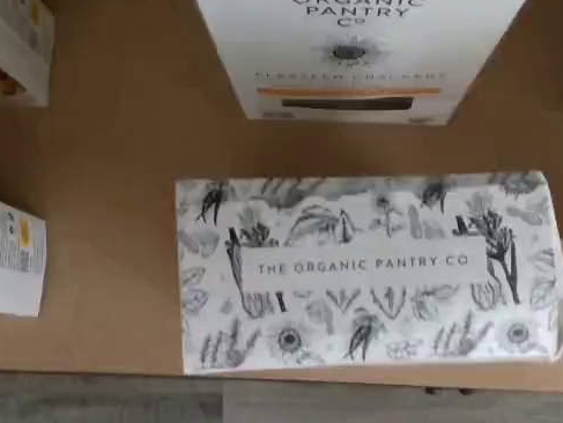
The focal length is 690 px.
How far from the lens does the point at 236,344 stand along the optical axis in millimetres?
222

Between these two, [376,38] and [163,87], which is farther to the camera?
[163,87]

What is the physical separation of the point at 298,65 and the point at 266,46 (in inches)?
1.03

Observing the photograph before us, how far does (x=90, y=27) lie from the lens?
438mm

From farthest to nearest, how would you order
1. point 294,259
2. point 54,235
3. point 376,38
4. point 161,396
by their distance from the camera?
point 161,396 → point 54,235 → point 376,38 → point 294,259

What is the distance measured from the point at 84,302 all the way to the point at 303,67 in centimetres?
19.4

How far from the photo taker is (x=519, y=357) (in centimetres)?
22.0

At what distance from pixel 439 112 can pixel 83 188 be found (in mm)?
213

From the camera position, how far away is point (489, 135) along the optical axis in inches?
16.45

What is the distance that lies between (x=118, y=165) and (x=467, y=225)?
25.9 cm

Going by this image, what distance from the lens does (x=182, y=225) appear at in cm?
22.8

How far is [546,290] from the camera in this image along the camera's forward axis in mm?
214

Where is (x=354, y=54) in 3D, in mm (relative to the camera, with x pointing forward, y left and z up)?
(309, -32, 68)

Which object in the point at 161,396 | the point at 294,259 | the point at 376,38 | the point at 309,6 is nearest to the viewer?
the point at 294,259

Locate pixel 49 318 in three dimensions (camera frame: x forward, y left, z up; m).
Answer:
(0.408, 0.138, -0.063)

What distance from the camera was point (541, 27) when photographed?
43.0 cm

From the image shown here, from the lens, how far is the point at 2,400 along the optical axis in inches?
18.68

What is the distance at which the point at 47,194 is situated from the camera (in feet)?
1.377

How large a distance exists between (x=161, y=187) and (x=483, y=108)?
198 mm

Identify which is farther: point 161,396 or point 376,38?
point 161,396

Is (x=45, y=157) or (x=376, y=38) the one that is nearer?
(x=376, y=38)

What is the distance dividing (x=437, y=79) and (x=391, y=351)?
0.538 ft

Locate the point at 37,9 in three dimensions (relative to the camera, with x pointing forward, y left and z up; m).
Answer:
(0.407, 0.141, 0.116)
